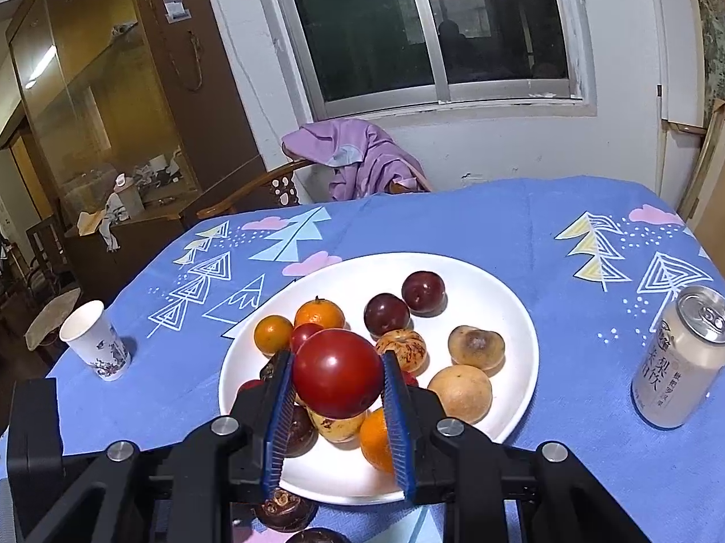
If a zoomed-in crop is centered on the red tomato at (337, 374) and I want it on the cup instead, which way do I slide the crop, right or left?

left

If you could just squeeze the cup through an opening, would the red tomato at (337, 374) make it through that same opening?

yes

After a 90-degree counterclockwise rotation of the image, is the red tomato at (337, 374) positioned above or below the cup?

above

Moving the red tomato at (337, 374) and the cup only sideways so that one eclipses the other as seen from the camera, which does the eclipsing, the cup or the red tomato at (337, 374)?

the red tomato

Is the statement that the red tomato at (337, 374) outsizes the cup in real life untrue?

yes

Pulled directly away from the camera, would the red tomato at (337, 374) lead the way ahead of the cup?

no

